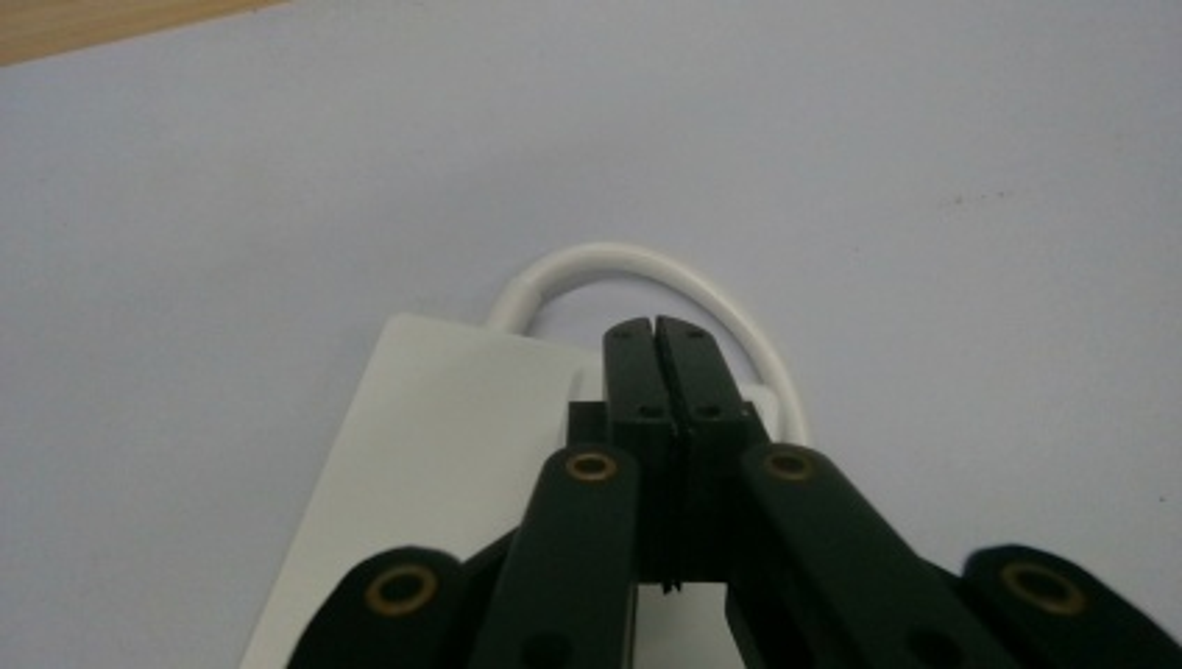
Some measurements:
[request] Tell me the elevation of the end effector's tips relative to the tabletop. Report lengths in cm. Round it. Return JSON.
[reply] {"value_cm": 3}
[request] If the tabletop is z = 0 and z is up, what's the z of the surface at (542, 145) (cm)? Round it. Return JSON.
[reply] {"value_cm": 0}
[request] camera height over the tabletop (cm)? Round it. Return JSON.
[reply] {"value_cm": 14}
